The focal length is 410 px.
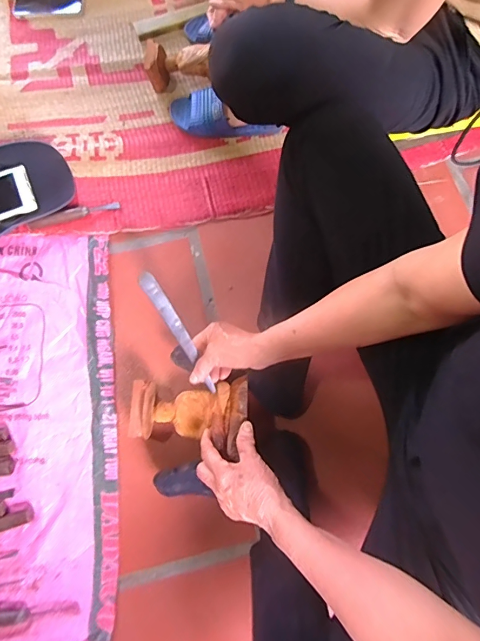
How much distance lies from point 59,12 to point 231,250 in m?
0.713

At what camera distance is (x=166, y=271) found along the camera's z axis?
73.2 centimetres

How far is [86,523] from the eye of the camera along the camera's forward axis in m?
0.648

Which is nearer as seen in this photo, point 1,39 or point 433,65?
point 433,65

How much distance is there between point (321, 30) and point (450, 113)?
0.286 m

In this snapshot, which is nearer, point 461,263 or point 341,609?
point 461,263

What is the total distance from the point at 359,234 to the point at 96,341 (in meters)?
0.452

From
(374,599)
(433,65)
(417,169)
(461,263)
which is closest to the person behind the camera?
(461,263)

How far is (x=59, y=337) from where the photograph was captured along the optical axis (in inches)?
27.13

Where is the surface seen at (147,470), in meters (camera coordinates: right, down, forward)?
(-0.144, 0.224, 0.664)

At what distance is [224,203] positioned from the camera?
748mm

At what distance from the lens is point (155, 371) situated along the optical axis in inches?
27.60

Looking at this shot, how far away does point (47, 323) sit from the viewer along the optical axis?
69.6 centimetres

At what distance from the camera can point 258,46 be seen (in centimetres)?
39.3

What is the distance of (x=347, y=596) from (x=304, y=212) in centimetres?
39.1

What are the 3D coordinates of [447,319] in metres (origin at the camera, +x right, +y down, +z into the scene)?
(0.177, -0.003, 0.363)

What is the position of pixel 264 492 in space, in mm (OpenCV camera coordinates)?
(27, 196, 513)

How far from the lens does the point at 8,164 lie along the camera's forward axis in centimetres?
71.0

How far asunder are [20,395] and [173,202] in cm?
41.9

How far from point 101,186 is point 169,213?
0.471 feet

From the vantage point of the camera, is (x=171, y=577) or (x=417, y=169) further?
(x=417, y=169)

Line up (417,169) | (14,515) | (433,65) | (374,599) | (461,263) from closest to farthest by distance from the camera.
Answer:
(461,263) → (374,599) → (433,65) → (14,515) → (417,169)

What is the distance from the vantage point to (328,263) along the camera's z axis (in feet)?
1.635
